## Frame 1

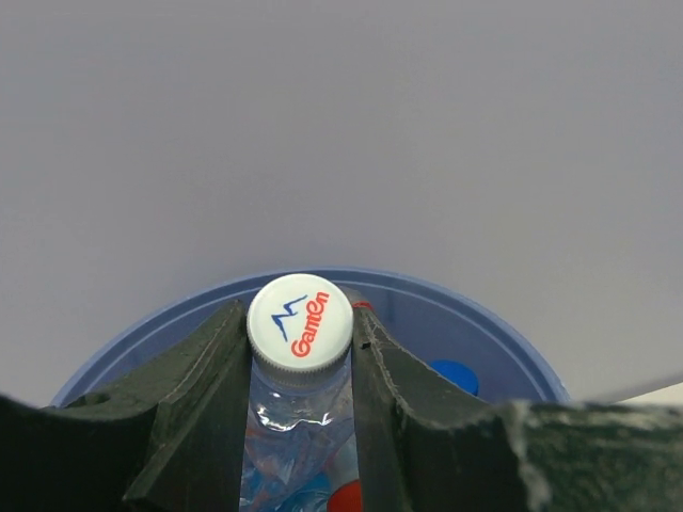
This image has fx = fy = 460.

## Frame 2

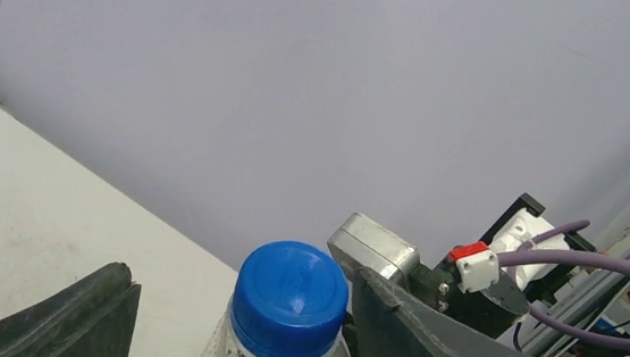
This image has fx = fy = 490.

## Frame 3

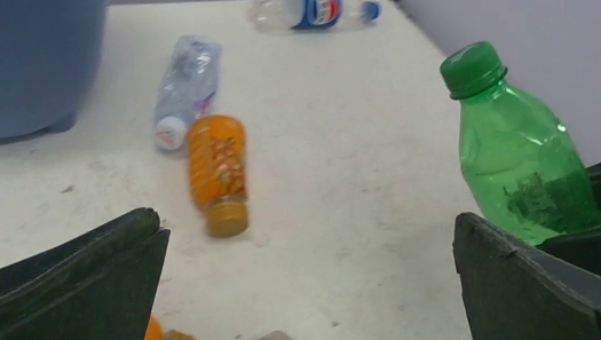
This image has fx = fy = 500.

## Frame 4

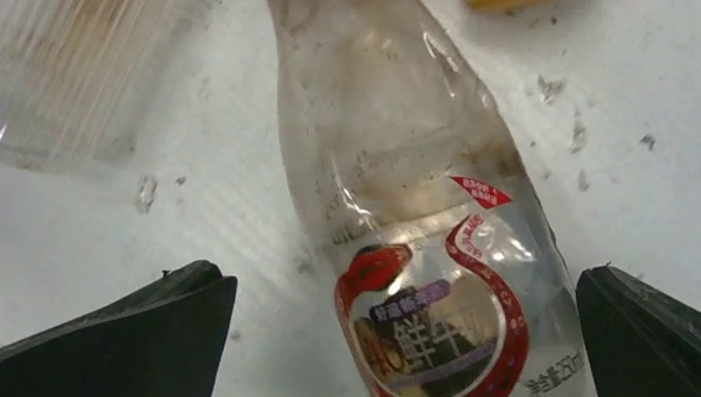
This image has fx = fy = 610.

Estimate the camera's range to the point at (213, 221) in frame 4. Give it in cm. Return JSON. {"value_cm": 19.4}
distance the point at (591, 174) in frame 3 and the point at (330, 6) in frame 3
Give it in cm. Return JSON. {"value_cm": 53.1}
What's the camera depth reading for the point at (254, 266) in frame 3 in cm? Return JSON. {"value_cm": 48.3}
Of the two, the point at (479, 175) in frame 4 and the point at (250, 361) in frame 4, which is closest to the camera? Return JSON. {"value": "point at (479, 175) in frame 4"}
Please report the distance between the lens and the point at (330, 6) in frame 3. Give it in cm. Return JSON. {"value_cm": 75.3}
